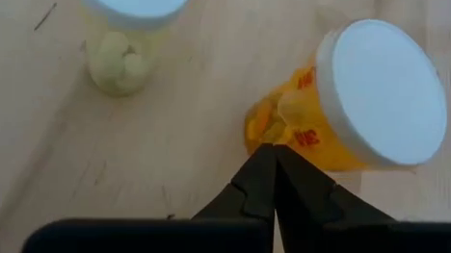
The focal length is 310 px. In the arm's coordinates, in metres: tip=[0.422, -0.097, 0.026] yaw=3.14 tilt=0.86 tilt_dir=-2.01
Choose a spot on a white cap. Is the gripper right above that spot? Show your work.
White cap: pixel (383, 96)
Where the gripper would land: (277, 162)
Gap right in the image ≈ 0.013 m
Gap up in the image ≈ 0.012 m
Image right, in the arm's axes = (cos(yaw), sin(yaw)) = (cos(3.14), sin(3.14)) = (-1.000, 0.002)
Image up, in the arm's axes = (-sin(yaw), cos(yaw)) = (-0.002, -1.000)
Move = gap right · image right + gap up · image up = 0.013 · (-1.000, 0.002) + 0.012 · (-0.002, -1.000) = (-0.013, -0.012) m
Target = tip + move = (0.422, -0.097) + (-0.013, -0.012) = (0.409, -0.109) m
Length of the move = √((-0.013)² + (-0.012)²) = 0.018 m
Lined up (within 0.02 m)? 0.018 < 0.02, so yes
